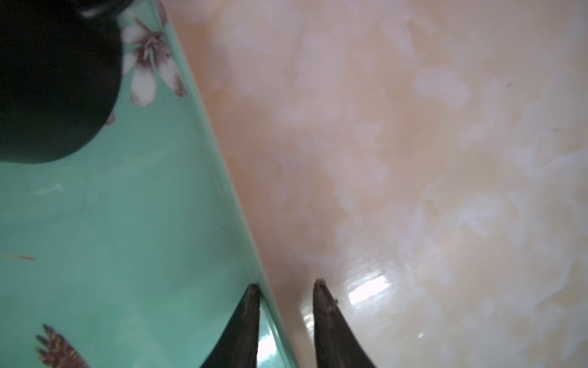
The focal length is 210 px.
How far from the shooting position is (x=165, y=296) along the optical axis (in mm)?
103

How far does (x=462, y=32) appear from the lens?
0.096 m

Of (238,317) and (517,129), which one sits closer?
(238,317)

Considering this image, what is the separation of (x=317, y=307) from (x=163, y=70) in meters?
0.123

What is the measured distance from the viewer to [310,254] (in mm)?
101

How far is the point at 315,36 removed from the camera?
0.320 feet

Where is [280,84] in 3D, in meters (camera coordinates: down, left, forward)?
(-0.041, 0.003, 0.099)

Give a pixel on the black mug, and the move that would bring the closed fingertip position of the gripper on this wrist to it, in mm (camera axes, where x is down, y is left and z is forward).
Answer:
(47, 79), offset (-84, 89, -19)

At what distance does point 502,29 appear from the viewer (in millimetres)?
96

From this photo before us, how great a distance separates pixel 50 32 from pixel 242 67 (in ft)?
0.223

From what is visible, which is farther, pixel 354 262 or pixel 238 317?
pixel 354 262

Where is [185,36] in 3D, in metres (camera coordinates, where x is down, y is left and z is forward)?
(-0.062, 0.048, 0.097)

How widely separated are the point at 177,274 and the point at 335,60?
12.3 cm

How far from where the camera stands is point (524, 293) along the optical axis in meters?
0.101

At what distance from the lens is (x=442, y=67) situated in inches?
3.83

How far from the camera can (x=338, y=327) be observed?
0.068 meters

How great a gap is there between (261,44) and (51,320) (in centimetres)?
16.5
